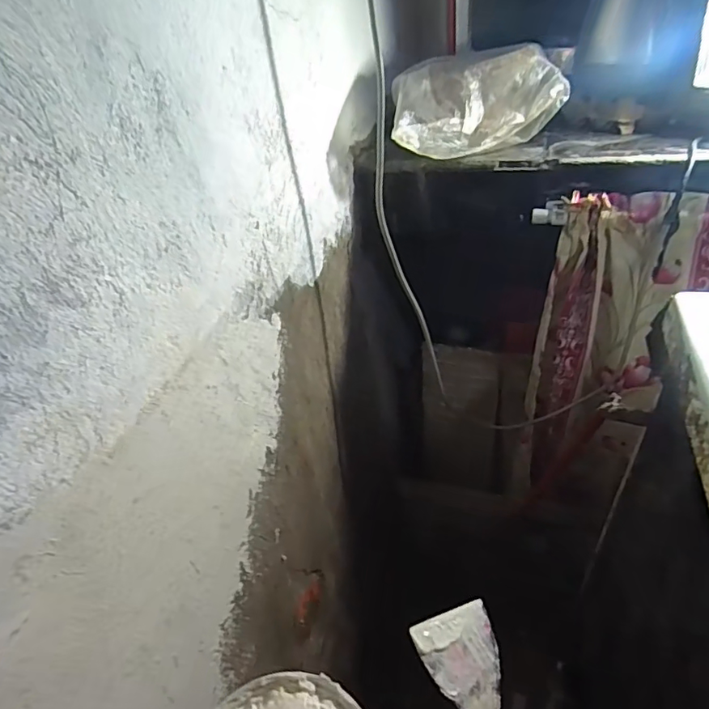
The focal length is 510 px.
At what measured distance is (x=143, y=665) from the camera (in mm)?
442

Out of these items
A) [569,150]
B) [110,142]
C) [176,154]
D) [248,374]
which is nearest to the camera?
[110,142]

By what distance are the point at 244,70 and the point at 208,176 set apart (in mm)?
125

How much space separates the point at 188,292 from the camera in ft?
1.517

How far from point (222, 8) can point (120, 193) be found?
0.737ft

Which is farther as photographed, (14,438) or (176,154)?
(176,154)

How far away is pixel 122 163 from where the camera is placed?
37.8cm

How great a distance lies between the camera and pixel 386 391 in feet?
3.696

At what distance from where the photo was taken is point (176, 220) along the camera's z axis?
0.439 metres

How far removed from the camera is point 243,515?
23.18 inches

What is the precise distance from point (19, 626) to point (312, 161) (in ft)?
1.842

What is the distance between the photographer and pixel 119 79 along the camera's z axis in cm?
36.7

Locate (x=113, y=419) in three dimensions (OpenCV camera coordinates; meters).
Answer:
(-0.185, 0.050, 0.391)

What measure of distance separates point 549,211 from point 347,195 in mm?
295

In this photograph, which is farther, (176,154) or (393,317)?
(393,317)

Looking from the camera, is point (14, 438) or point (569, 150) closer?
point (14, 438)

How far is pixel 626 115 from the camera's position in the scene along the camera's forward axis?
0.778 m

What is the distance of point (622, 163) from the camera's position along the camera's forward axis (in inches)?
26.65

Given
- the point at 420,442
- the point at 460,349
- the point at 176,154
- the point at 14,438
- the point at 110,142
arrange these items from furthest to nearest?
the point at 420,442 → the point at 460,349 → the point at 176,154 → the point at 110,142 → the point at 14,438

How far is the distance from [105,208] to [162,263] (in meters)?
0.069

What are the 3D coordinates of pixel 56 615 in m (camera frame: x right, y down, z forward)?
(-0.207, 0.181, 0.354)

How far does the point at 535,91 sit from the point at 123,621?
79.8cm

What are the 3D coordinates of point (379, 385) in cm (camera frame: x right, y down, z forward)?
(5.3, 6.8, 110.6)
